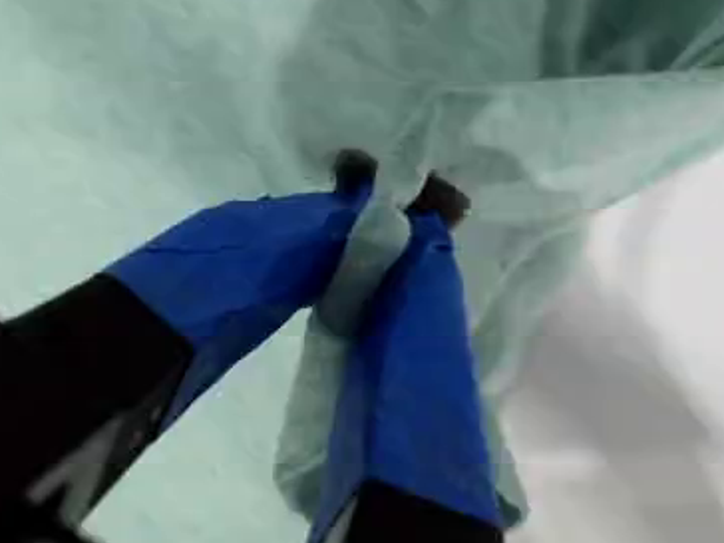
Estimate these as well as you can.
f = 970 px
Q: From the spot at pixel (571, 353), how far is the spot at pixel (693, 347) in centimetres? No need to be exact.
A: 3 centimeters
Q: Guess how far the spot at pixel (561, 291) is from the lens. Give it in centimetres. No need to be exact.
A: The depth is 22 centimeters.
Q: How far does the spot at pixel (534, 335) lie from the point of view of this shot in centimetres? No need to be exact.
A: It's 22 centimeters away.
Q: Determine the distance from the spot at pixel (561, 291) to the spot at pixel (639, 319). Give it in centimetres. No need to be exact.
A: ~2 centimeters
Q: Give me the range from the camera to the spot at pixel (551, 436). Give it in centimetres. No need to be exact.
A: About 23 centimeters.
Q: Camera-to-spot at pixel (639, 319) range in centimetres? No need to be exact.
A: About 21 centimeters.
